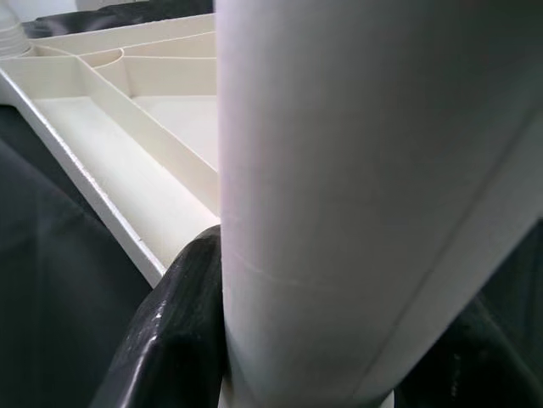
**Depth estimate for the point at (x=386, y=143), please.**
4.2 centimeters

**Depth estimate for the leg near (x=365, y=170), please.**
4.5 centimeters

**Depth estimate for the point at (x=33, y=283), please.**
15.9 centimeters

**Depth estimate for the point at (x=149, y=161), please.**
20.1 centimeters

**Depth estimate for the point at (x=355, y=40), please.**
3.8 centimeters

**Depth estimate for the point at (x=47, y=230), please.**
18.4 centimeters

